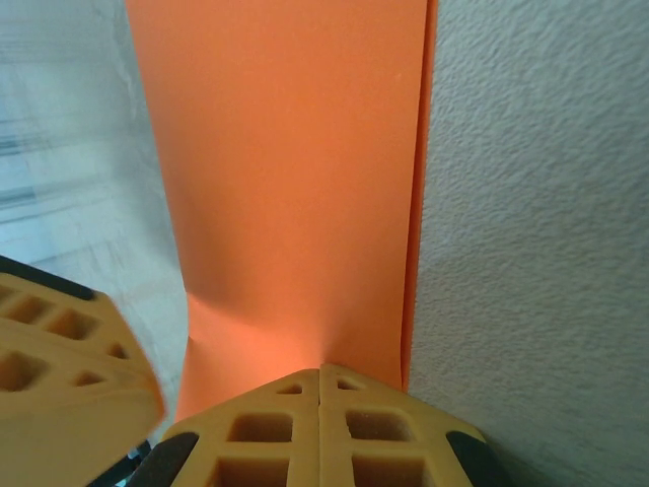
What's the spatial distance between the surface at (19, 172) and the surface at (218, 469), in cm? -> 65.6 centimetres
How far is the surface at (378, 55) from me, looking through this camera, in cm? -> 5.3 centimetres
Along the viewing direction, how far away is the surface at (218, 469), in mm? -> 58 millimetres
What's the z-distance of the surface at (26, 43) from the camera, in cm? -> 23.1 centimetres
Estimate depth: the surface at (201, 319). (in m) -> 0.143 metres
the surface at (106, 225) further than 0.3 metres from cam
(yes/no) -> no
